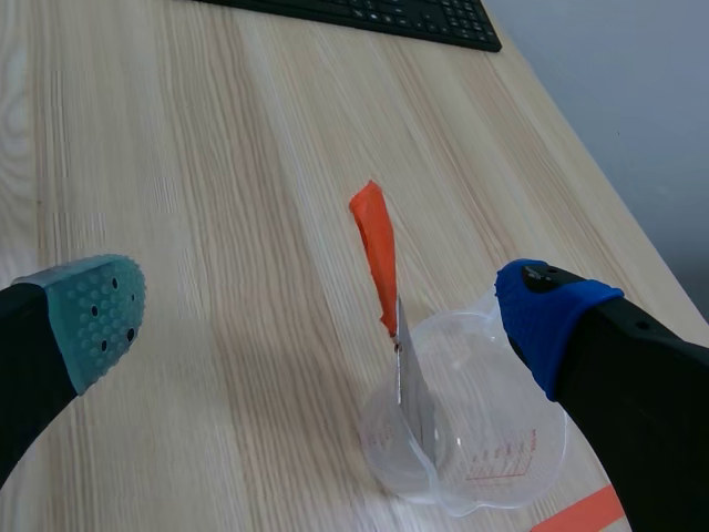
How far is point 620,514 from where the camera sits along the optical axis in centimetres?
29.8

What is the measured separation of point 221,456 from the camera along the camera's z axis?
0.231 m

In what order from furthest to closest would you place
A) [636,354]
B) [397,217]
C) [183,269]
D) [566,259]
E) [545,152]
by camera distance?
[545,152], [566,259], [397,217], [183,269], [636,354]

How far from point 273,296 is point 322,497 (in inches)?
4.88

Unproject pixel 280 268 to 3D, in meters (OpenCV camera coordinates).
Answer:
(-0.055, 0.003, 0.299)

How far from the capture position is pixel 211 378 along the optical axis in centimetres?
24.9

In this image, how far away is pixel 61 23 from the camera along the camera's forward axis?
33.8 centimetres

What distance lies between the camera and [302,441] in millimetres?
249

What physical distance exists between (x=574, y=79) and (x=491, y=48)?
20.8 cm

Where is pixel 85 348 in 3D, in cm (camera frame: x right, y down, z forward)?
(-5.8, 1.8, 9.1)

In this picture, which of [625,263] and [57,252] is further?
[625,263]

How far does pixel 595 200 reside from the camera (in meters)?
0.479

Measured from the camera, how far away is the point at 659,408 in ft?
0.220

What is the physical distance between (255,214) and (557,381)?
10.12 inches

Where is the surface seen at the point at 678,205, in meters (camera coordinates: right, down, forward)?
(0.567, -0.104, 0.764)

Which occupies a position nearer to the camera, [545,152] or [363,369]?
[363,369]

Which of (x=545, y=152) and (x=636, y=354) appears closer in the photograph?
(x=636, y=354)

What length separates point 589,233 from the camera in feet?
1.461

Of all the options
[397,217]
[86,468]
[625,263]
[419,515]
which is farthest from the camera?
[625,263]

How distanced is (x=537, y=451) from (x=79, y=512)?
0.220 meters

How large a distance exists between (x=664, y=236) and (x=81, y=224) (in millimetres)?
932

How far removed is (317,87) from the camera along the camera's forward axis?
407 mm
